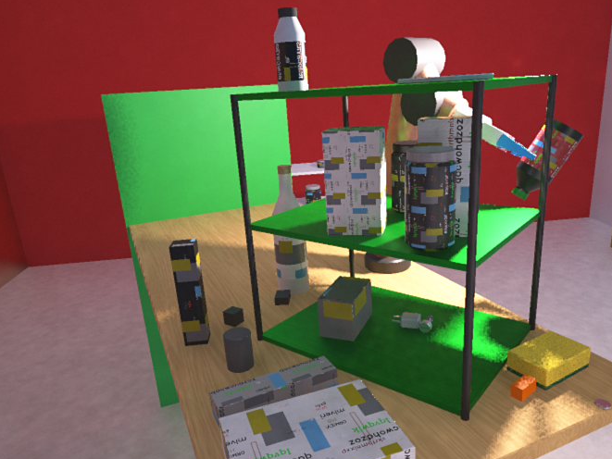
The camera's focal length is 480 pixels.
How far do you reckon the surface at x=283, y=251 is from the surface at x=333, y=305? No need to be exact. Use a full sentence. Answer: distance from the surface at x=283, y=251 to the surface at x=333, y=305 is roughly 26cm
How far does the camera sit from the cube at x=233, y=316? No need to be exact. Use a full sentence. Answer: Looking through the camera, the cube at x=233, y=316 is about 100cm away.
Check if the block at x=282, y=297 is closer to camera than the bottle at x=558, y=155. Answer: no
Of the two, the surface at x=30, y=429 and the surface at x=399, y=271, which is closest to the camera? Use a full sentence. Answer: Comparing how far the surface at x=30, y=429 and the surface at x=399, y=271 are from the camera, the nearer is the surface at x=399, y=271.
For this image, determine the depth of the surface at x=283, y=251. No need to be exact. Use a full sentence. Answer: The surface at x=283, y=251 is at a depth of 111cm.
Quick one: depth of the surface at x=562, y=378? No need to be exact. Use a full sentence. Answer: The camera sees the surface at x=562, y=378 at a depth of 74cm.
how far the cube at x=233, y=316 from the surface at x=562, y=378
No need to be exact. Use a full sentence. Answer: The segment joining the cube at x=233, y=316 and the surface at x=562, y=378 has a length of 61cm.
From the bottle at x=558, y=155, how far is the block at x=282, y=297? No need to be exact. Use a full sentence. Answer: Taking depth into account, the bottle at x=558, y=155 and the block at x=282, y=297 are 63cm apart.
